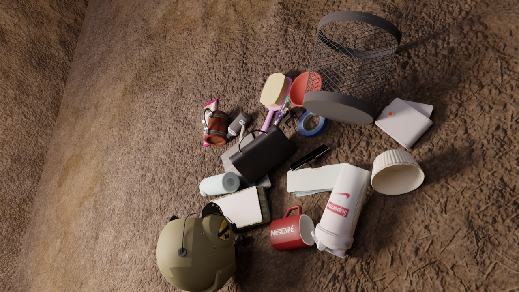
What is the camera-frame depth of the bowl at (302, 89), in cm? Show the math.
Edge pixels: (290, 100), (319, 74)
Actual span across the line of sight ≈ 12.4 cm
Apparent span = √((319 − 290)² + (100 − 74)²) = 39 px
Focal length ≈ 370 px
Depth = focal length × actual span / apparent span = 370 × 12.4 / 39 = 117.6 cm
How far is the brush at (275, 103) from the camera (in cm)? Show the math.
Edge pixels: (282, 73), (261, 130)
Actual span across the line of sight ≈ 20.2 cm
Apparent span = √((282 − 261)² + (130 − 73)²) = 61 px
Depth = focal length × actual span / apparent span = 370 × 20.2 / 61 = 122.5 cm
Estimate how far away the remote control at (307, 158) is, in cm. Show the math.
Edge pixels: (290, 169), (328, 146)
Actual span across the line of sight ≈ 12.7 cm
Apparent span = √((328 − 290)² + (169 − 146)²) = 44 px
Depth = focal length × actual span / apparent span = 370 × 12.7 / 44 = 106.8 cm
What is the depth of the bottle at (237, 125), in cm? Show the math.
Edge pixels: (247, 114), (227, 138)
Actual span across the line of sight ≈ 11.0 cm
Apparent span = √((247 − 227)² + (138 − 114)²) = 31 px
Depth = focal length × actual span / apparent span = 370 × 11.0 / 31 = 131.3 cm
